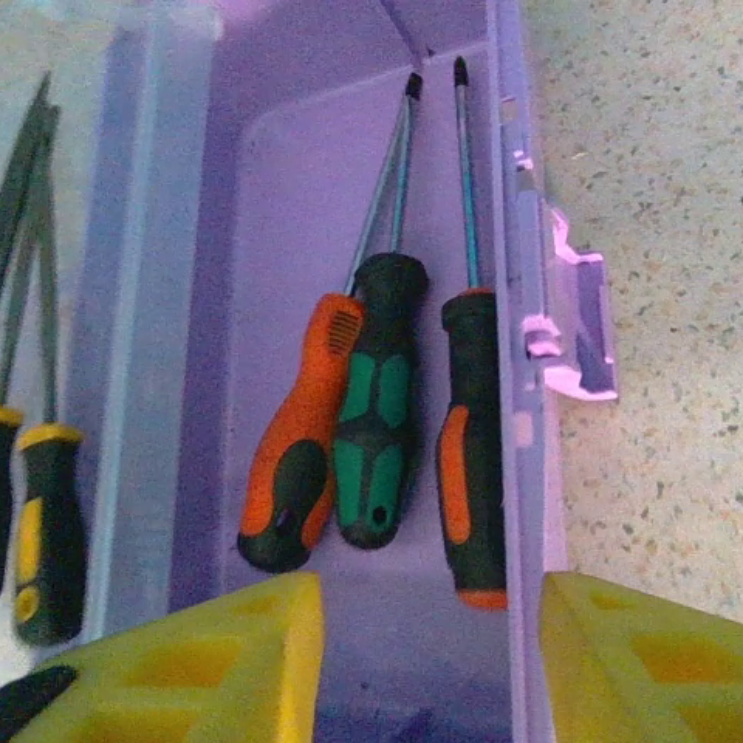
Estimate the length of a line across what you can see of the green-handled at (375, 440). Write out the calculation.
Physical span ≈ 10.0 cm
Opposite edges: (367, 549), (389, 254)
Span in the image = √((389 - 367)² + (549 - 254)²) = 296 px
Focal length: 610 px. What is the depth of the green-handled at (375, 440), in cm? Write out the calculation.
Distance = focal length · physical span / span in the image = 610 · 10.0 / 296 = 20.6 cm
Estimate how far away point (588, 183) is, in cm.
21.4
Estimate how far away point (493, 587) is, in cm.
17.0
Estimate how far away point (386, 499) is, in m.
0.20
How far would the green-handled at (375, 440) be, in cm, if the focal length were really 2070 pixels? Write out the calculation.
Distance = focal length · physical span / span in the image = 2070 · 10.0 / 296 = 69.9 cm
